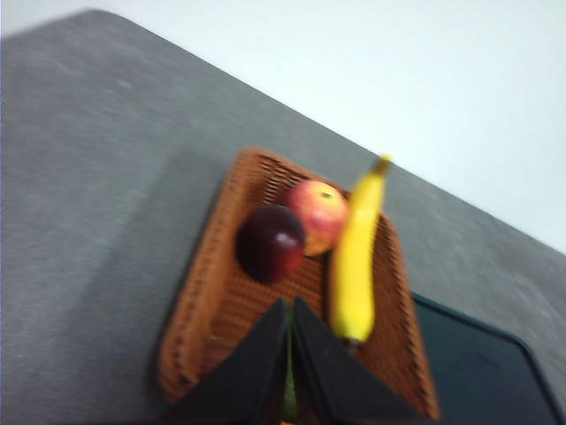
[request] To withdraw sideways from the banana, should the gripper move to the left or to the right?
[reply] left
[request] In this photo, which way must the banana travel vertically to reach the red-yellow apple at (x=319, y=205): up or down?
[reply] up
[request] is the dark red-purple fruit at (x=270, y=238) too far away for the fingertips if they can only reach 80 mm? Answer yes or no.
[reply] Yes.
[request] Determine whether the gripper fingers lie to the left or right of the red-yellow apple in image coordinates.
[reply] left
